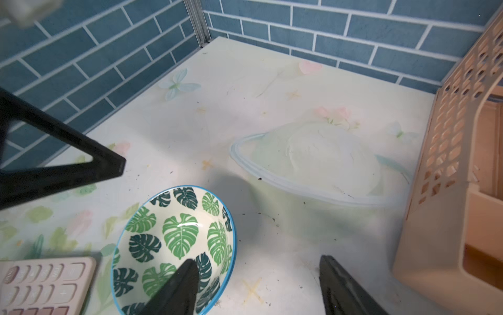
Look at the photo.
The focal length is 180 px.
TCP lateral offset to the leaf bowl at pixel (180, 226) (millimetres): left by 93
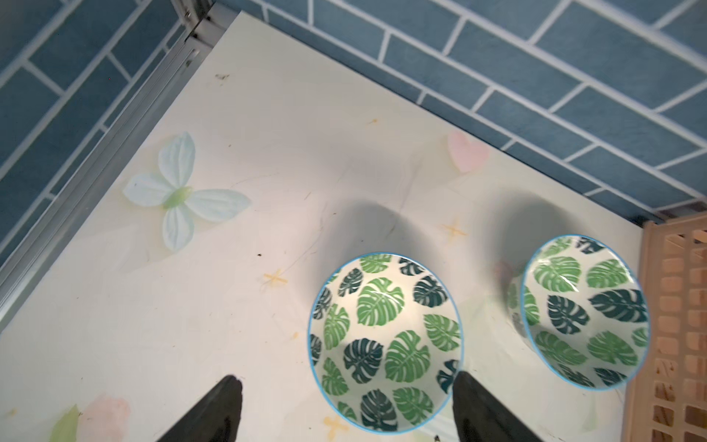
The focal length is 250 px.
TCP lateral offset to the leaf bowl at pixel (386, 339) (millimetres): right by 39
